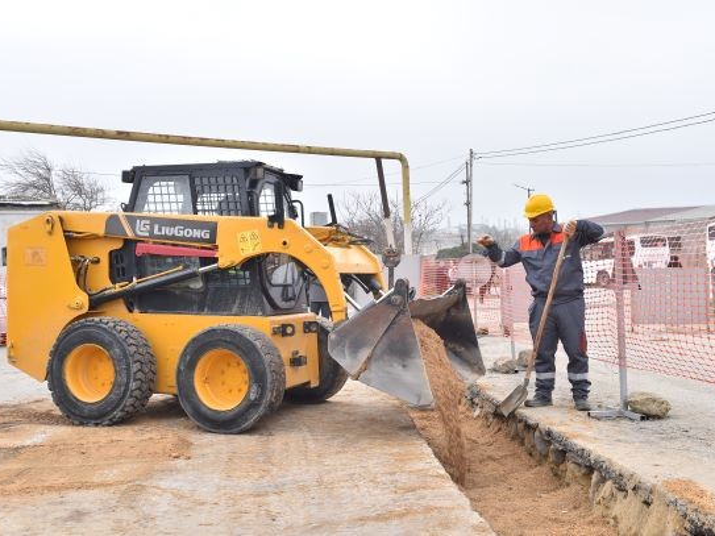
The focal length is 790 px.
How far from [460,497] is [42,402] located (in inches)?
218

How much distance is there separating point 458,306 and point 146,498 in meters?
3.90

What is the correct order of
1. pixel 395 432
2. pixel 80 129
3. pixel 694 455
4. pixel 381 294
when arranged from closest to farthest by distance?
1. pixel 694 455
2. pixel 395 432
3. pixel 381 294
4. pixel 80 129

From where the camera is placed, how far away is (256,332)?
641cm

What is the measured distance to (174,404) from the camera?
7898mm

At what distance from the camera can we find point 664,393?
7972mm

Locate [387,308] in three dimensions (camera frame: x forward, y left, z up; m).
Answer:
(6.08, -0.23, -0.32)

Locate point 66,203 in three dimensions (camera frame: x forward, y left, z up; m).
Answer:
(40.06, 14.89, 3.30)

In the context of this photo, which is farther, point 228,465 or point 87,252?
point 87,252

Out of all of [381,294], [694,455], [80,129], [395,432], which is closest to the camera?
[694,455]

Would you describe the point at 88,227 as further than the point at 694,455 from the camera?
Yes

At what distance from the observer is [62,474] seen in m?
5.09

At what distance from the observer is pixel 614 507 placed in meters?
4.94

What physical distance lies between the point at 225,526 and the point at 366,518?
75 centimetres

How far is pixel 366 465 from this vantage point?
17.5 feet

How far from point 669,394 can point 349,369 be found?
3.71 metres

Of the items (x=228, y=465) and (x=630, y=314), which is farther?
(x=630, y=314)

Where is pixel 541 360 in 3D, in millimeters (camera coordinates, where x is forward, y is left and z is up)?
(7261, -1698, -849)

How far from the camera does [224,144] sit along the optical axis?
1136cm

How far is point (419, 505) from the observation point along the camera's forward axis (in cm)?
441

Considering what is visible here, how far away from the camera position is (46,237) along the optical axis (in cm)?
725

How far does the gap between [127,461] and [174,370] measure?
149 centimetres

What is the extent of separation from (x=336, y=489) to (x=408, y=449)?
1136 mm
